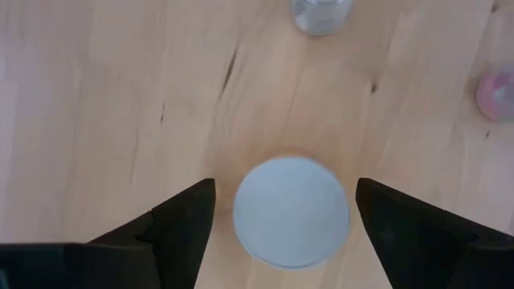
What is the current distance between the fingertips and the white cap, in centimetres? Answer in JSON. -> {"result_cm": 1.3}
